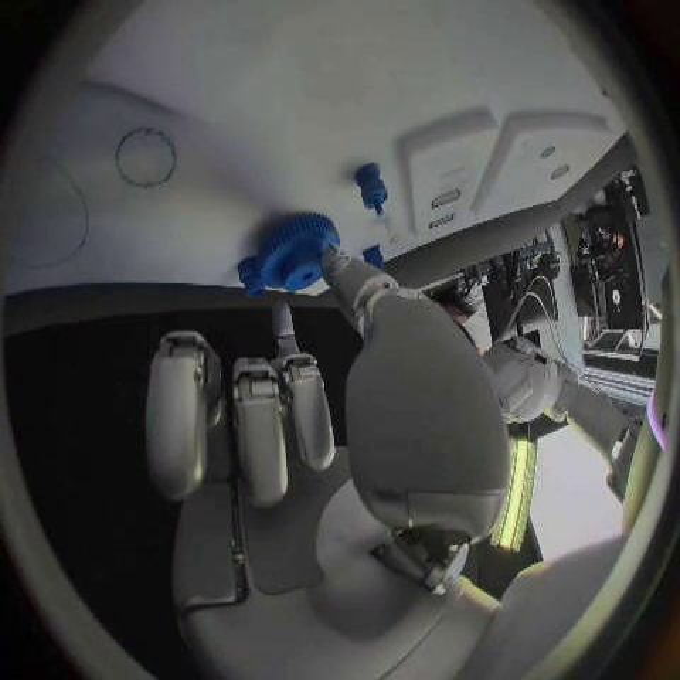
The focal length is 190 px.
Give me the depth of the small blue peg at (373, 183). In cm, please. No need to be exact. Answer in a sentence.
Seen from the camera, the small blue peg at (373, 183) lies at a depth of 8 cm.
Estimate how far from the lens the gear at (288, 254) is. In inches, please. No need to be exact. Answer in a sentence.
The camera sees the gear at (288, 254) at a depth of 5 in.
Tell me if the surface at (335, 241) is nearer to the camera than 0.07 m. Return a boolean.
false
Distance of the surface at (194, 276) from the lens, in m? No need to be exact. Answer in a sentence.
The distance from the camera to the surface at (194, 276) is 0.12 m.
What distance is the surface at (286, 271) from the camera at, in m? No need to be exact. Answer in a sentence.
In camera coordinates, the surface at (286, 271) has a depth of 0.12 m.
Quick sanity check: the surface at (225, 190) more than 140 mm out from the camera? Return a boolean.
false
